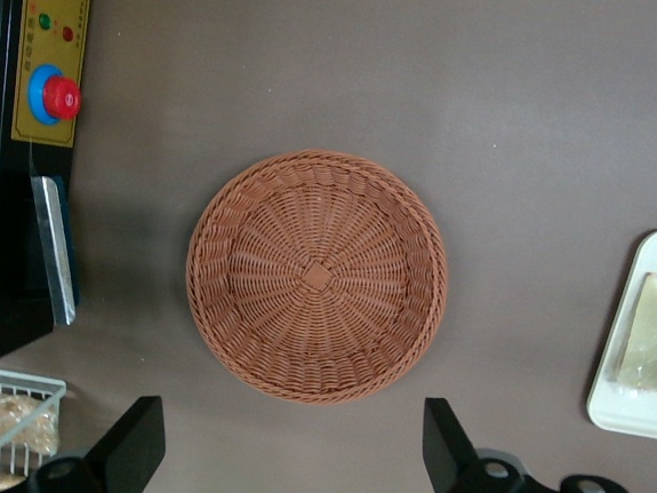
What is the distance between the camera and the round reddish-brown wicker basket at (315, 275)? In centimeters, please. About 53.4 cm.
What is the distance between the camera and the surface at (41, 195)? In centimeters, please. About 43.1 cm.
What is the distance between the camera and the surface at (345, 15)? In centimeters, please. About 50.0 cm.
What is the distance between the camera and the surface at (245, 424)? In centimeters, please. About 59.2 cm.
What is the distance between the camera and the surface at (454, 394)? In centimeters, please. About 57.2 cm.
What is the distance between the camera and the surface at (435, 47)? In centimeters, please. About 50.2 cm.
